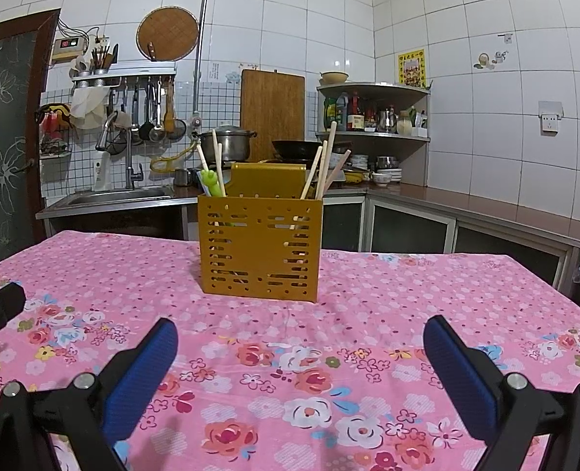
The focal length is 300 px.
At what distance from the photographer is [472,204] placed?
1130 millimetres

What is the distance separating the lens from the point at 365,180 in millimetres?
1804

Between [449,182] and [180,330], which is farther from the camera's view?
[449,182]

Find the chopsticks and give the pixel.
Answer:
(309,180)

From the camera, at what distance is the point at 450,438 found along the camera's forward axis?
15.7 cm

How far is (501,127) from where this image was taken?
1249mm

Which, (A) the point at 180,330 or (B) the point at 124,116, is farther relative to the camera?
(B) the point at 124,116

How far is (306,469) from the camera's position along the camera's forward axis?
14.7 cm

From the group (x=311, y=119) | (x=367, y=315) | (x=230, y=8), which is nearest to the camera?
(x=367, y=315)

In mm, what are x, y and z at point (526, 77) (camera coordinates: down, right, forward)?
(-817, 1223, 1027)

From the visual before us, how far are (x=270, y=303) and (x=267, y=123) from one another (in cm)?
158.2

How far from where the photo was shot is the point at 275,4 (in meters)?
1.553

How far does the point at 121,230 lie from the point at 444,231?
4.299 feet

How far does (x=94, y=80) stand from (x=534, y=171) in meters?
2.315

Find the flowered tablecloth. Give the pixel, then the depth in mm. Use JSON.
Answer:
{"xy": [347, 300], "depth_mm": 369}

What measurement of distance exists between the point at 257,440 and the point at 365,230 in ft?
4.713

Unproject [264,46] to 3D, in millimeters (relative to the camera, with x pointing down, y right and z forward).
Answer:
(-1188, -168, 1615)

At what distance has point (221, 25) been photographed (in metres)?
1.457

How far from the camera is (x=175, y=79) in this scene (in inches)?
56.20
